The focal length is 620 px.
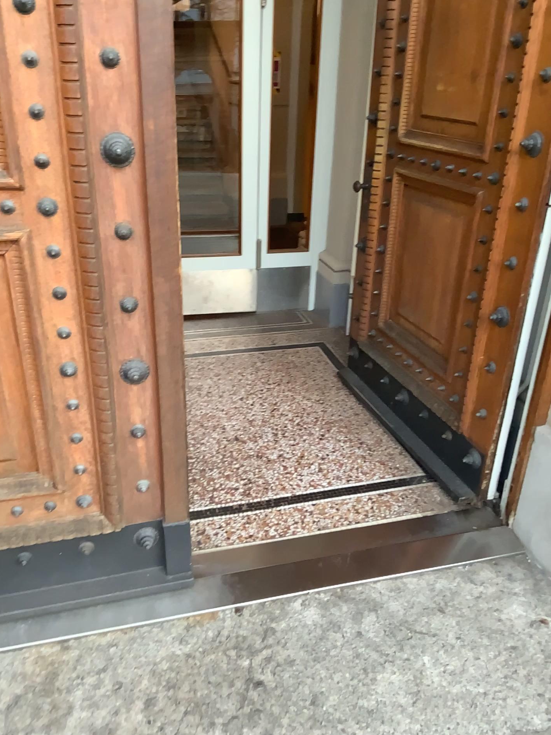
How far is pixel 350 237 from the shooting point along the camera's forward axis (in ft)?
13.0

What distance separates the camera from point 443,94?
2.34 metres

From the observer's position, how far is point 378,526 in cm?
232

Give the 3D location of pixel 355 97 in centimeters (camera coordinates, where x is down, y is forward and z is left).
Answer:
(-166, 381, -50)

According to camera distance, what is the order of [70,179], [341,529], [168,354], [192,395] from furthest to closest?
[192,395] → [341,529] → [168,354] → [70,179]

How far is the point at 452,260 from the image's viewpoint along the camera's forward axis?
2374 mm

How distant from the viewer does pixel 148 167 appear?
1431 mm

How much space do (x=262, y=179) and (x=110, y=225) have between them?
8.40 ft

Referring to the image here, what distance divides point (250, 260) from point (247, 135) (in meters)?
0.76

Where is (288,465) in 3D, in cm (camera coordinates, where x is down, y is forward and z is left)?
(42, 267, -6)

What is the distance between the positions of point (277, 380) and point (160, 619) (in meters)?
1.66

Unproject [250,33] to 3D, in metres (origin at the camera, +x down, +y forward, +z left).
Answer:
(-1.90, 3.50, 0.14)

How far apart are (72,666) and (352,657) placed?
788 millimetres

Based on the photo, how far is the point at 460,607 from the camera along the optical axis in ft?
6.50

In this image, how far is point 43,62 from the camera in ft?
4.28

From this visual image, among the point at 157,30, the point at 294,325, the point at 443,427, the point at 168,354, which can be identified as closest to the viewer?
the point at 157,30

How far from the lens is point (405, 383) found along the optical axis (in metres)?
2.81

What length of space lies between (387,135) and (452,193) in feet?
1.80

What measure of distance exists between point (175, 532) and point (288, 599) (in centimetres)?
42

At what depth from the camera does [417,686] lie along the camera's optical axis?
5.65ft

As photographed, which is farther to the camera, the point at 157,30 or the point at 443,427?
the point at 443,427

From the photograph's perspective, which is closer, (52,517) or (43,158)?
(43,158)

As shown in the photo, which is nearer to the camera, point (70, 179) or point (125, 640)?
point (70, 179)
